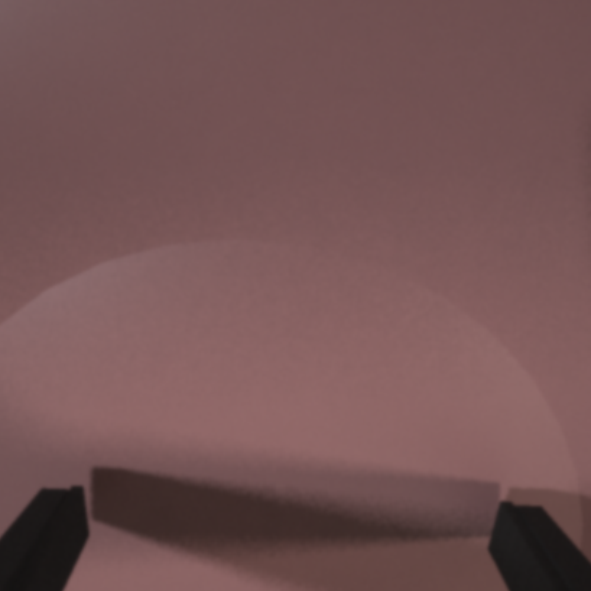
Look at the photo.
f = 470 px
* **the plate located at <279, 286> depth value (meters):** 0.087
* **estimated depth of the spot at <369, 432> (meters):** 0.094
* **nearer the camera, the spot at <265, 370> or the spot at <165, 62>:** spot at <165, 62>
